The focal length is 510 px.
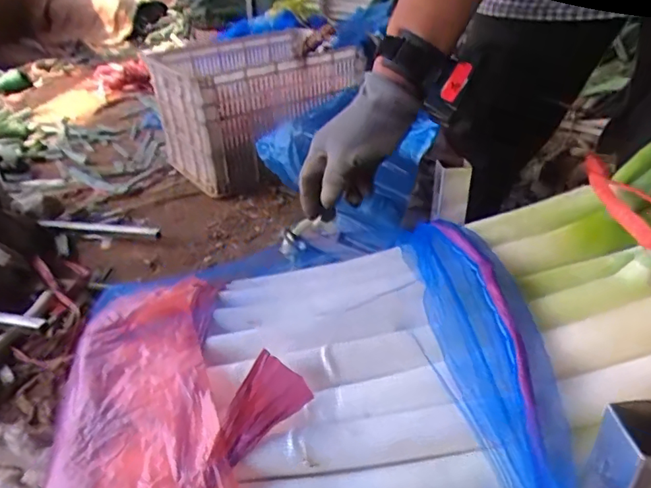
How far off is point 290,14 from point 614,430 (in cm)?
160.2

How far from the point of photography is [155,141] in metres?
1.557

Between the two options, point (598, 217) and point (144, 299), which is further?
point (144, 299)

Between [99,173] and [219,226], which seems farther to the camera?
[99,173]

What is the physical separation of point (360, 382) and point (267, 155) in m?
0.758

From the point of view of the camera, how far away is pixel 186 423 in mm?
279

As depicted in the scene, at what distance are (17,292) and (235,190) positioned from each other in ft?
1.682

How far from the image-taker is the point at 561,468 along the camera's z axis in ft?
0.736

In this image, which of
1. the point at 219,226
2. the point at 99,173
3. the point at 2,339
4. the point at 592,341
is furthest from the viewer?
the point at 99,173

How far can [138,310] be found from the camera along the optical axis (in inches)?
14.03

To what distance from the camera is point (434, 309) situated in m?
0.305

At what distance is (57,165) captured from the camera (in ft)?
4.535

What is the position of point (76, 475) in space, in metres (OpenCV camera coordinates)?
(-0.133, 0.124, 0.271)

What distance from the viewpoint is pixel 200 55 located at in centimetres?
133.7

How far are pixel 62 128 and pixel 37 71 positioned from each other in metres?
0.521

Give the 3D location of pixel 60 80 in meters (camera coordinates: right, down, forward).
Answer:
(-0.994, -0.614, 1.903)

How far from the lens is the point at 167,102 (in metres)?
1.258

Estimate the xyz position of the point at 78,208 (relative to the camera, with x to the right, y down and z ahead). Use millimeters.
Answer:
(-577, -82, 1185)

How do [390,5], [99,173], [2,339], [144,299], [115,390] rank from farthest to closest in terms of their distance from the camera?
1. [390,5]
2. [99,173]
3. [2,339]
4. [144,299]
5. [115,390]

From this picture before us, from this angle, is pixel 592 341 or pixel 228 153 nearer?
pixel 592 341

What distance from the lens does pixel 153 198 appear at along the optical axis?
1257 mm

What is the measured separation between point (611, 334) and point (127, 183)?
4.169 feet

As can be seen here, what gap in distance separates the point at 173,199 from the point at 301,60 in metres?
0.453
